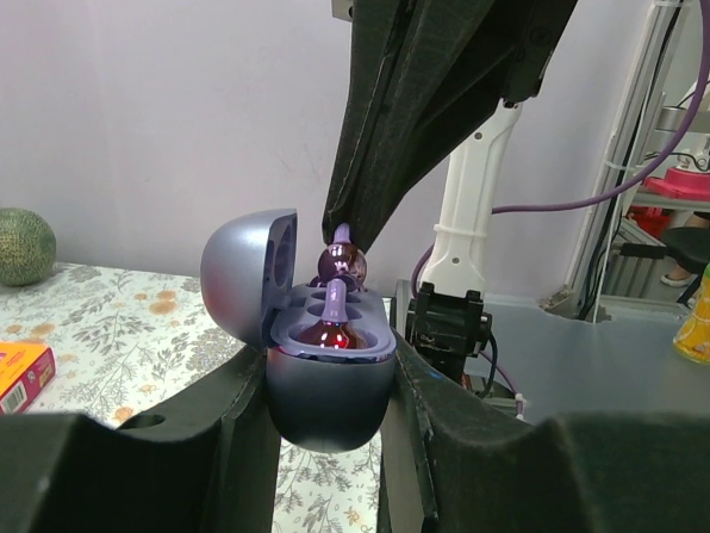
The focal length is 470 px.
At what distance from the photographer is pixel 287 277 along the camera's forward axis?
123mm

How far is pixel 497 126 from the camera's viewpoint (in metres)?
0.433

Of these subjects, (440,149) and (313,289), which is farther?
(440,149)

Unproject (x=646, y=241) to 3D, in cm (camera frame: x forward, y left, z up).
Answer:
(101.7, -62.3, 5.3)

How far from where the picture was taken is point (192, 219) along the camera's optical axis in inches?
31.86

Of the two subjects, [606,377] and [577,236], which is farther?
[577,236]

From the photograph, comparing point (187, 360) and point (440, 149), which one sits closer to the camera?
point (440, 149)

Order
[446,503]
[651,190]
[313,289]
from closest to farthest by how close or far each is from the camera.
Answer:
[446,503], [313,289], [651,190]

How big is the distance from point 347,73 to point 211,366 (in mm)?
459

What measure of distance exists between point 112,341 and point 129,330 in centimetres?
2.9

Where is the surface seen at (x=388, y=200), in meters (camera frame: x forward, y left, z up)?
(0.137, -0.010, 0.019)

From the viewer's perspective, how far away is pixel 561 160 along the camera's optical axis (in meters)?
0.725

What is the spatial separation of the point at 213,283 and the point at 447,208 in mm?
398

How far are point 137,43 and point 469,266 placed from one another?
0.604m

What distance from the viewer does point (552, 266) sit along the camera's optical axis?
31.50 inches

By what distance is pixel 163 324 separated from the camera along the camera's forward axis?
2.163ft

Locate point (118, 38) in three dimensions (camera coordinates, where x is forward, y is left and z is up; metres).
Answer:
(0.698, 0.360, 0.346)

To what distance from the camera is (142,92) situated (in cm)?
72.8

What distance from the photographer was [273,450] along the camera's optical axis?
12.4cm

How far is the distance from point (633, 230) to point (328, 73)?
31.10 inches

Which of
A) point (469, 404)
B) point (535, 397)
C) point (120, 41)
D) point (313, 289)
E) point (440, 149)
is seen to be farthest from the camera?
point (120, 41)

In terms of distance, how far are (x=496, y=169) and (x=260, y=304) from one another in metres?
0.402

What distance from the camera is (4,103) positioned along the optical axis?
75.2cm
